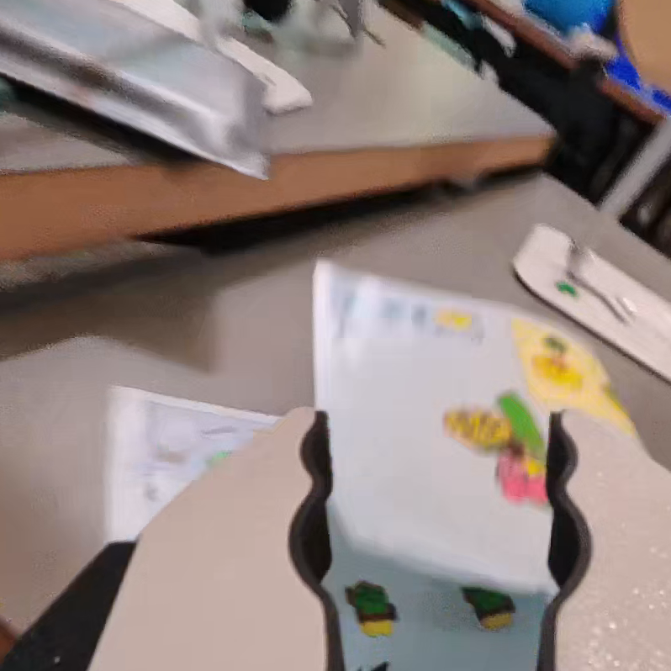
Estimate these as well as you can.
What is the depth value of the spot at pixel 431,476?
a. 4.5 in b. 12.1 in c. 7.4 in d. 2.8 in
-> c
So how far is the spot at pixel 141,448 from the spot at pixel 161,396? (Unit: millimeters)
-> 28 mm
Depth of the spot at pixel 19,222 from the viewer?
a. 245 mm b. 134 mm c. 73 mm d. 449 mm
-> a
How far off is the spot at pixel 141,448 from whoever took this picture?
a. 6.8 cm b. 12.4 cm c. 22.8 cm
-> c
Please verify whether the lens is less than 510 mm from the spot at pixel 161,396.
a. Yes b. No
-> a
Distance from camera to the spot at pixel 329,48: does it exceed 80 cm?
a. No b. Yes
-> a
